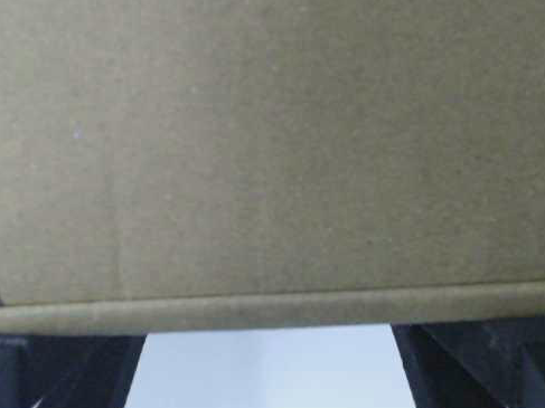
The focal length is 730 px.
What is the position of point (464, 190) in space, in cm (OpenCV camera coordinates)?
(2.4, -0.2, 9.0)

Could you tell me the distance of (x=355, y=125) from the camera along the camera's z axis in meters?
0.086

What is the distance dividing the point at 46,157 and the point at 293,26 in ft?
0.110

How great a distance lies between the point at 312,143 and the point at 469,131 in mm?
19

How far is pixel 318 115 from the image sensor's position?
85mm

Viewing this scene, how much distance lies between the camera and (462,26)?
0.081 meters

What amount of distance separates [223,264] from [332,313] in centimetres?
1.6

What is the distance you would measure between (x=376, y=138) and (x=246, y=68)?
0.69 inches

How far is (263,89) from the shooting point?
84mm

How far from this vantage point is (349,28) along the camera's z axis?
0.266ft

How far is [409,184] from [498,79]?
0.052ft

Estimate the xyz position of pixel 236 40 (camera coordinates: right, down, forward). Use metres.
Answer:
(-0.004, -0.018, 0.081)

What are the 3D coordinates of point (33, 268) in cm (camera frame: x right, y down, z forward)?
(-3.1, 0.8, 9.4)

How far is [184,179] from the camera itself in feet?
0.291

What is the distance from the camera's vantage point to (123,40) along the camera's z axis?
8.1 centimetres

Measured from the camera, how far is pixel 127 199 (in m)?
0.090

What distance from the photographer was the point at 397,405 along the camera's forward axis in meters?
0.315
